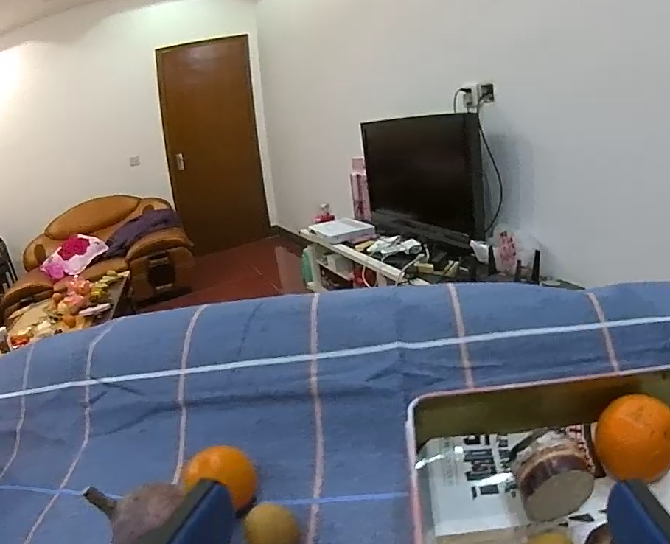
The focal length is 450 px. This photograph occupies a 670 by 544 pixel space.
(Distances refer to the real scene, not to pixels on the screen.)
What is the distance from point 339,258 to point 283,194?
2.175 meters

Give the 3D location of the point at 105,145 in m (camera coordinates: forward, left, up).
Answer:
(3.732, 2.163, 1.246)

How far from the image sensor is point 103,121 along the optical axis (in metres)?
3.677

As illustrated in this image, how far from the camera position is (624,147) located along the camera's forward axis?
102.1 cm

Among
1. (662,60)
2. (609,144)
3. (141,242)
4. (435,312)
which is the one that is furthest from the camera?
(141,242)

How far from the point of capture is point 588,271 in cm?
122.8

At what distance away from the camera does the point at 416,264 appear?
5.096 feet

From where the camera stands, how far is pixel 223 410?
26.5cm

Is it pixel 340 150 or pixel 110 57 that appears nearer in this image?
pixel 340 150

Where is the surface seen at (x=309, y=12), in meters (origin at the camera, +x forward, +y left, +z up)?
(2.822, 0.255, 1.840)

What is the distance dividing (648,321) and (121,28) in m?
4.697

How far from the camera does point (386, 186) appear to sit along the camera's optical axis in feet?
6.589

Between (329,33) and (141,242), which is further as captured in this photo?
(141,242)

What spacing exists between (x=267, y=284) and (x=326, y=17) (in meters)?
1.884

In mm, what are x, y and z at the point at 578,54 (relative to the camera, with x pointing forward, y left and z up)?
(1085, -668, 684)

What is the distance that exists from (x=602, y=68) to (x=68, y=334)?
1333 millimetres

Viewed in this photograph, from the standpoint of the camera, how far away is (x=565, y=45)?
1119mm

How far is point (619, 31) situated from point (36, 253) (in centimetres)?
398.8

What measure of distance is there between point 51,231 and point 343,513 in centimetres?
401.6

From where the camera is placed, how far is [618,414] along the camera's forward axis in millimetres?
179

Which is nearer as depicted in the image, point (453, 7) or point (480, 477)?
point (480, 477)

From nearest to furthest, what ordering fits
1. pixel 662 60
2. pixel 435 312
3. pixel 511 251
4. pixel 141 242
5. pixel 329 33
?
pixel 435 312 < pixel 662 60 < pixel 511 251 < pixel 329 33 < pixel 141 242

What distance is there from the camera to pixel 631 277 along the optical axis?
1079 mm
